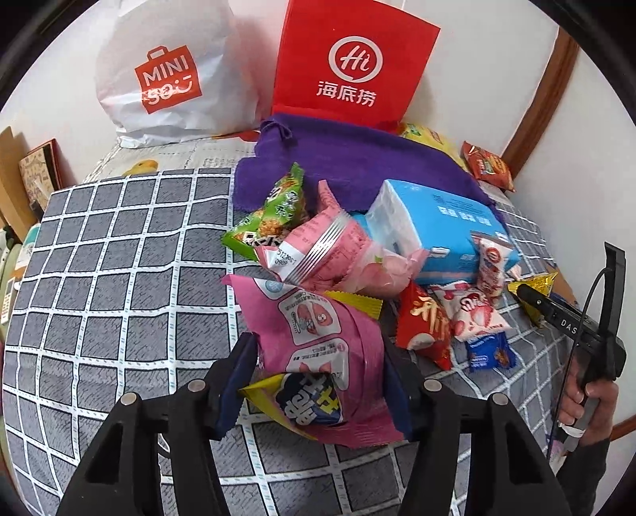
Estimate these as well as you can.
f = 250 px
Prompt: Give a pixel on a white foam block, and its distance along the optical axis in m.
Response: I don't see a white foam block.

Prompt: Is a pink snack packet in the frame?
Response: yes

Prompt: Quick one: depth of the point at (x=134, y=282)?
Response: 0.154 m or so.

